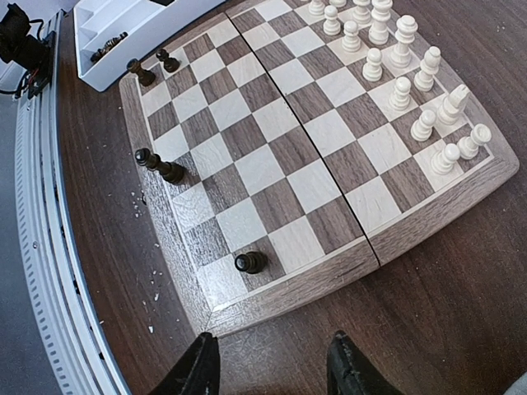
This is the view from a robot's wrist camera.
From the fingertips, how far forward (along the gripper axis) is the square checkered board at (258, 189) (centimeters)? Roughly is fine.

12 cm

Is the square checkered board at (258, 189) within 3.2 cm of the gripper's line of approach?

Yes

